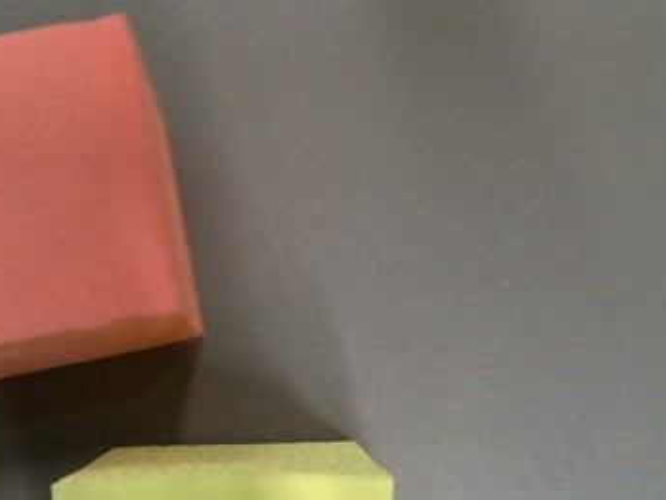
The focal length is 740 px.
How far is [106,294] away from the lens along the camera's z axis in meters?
0.133

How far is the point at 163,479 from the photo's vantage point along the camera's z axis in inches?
4.95

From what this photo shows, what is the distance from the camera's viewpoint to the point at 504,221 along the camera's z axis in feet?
0.673

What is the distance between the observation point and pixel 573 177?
0.686 feet

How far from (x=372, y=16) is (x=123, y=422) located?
131mm

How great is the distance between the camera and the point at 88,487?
0.124m

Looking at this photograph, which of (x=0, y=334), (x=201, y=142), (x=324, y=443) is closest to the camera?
(x=0, y=334)

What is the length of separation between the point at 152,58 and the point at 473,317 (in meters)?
0.113

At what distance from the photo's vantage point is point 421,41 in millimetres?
214

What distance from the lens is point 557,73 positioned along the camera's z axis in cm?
21.5

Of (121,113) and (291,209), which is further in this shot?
(291,209)

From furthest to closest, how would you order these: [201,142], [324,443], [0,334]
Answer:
[201,142] > [324,443] > [0,334]

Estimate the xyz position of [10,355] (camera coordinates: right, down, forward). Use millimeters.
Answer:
(-66, 21, 145)

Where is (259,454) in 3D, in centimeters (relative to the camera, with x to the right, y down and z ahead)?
(-1.6, 4.5, 15.8)

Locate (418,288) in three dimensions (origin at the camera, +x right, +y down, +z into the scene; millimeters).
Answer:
(22, 10, 199)

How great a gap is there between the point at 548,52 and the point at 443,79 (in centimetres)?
3.1

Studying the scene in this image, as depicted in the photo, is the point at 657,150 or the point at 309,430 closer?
the point at 309,430

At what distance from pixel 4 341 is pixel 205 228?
76mm

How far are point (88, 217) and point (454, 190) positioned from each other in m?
0.106

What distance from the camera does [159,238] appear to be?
136mm

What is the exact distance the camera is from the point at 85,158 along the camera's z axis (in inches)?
5.38

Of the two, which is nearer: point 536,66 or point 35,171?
point 35,171

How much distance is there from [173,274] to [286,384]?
2.57 inches
